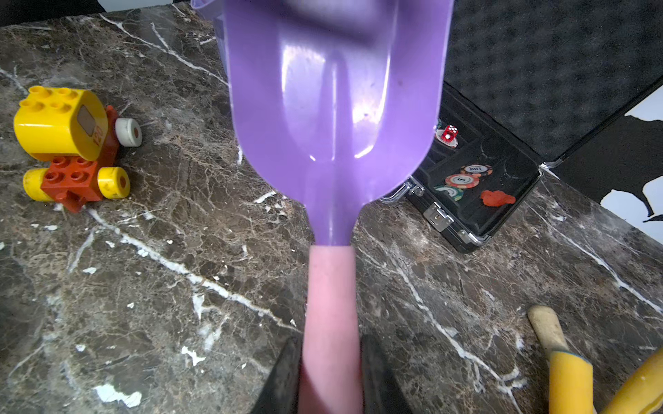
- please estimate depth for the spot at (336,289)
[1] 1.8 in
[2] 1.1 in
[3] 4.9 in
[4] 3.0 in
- [4]
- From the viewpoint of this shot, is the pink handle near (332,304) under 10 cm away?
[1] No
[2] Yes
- [2]
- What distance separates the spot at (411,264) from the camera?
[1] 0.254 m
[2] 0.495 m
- [1]
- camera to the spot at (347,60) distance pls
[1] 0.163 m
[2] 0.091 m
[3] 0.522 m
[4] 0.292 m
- [2]
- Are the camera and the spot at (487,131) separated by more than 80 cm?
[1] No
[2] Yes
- [1]
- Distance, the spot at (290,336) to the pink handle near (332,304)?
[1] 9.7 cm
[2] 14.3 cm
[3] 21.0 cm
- [2]
